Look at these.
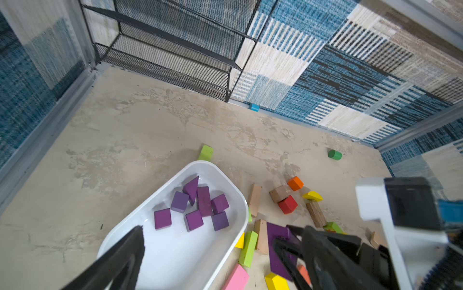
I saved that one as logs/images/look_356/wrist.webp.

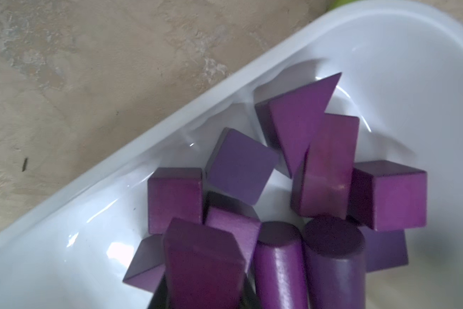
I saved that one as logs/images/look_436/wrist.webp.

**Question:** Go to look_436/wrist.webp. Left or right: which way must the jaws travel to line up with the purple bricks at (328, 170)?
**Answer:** Right.

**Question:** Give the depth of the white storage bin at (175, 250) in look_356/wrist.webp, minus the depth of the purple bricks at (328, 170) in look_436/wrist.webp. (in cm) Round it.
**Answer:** 17 cm.

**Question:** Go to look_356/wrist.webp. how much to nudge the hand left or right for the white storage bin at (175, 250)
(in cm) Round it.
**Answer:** 9 cm to the left.

